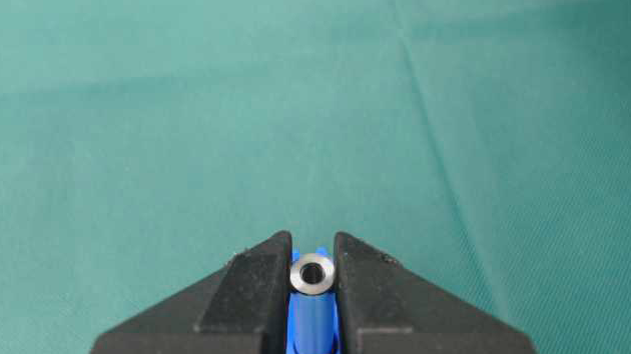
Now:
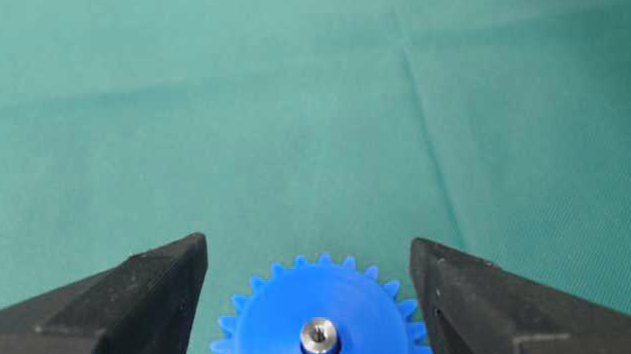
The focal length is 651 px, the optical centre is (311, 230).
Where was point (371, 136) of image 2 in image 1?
[369, 128]
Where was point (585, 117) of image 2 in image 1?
[593, 108]
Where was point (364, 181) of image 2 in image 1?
[362, 173]
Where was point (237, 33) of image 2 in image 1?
[230, 25]
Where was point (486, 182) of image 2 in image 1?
[491, 174]
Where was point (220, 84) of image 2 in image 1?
[212, 76]
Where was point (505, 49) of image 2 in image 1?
[508, 40]
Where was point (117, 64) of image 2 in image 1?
[105, 56]
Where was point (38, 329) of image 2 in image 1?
on the gripper
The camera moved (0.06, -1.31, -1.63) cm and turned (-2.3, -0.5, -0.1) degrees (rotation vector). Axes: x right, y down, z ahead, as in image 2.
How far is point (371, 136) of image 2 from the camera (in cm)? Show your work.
Match in image 1: (369, 128)
Lens distortion: small
With the camera's turn undone = (369, 128) rotated by (2.3, 0.5, 0.1) degrees = (375, 101)
Disparity in y = 101 - 136 = -35 px
Pixels from centre = 101 - 230 = -129 px
Depth = (focal length · move down - pixels from centre · move ahead) / disparity = (651 · (-1.31) - (-129) · (-1.63)) / (-35) = (-852.81 - 210.27) / (-35) = -1063.08 / (-35) = 30.4 cm
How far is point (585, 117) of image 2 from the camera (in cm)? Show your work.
Match in image 1: (593, 108)
Lens distortion: small
With the camera's turn undone = (593, 108) rotated by (2.3, 0.5, 0.1) degrees = (602, 81)
Disparity in y = 81 - 117 = -36 px
Pixels from centre = 81 - 230 = -149 px
Depth = (focal length · move down - pixels from centre · move ahead) / disparity = (651 · (-1.31) - (-149) · (-1.63)) / (-36) = (-852.81 - 242.87) / (-36) = -1095.68 / (-36) = 30.4 cm
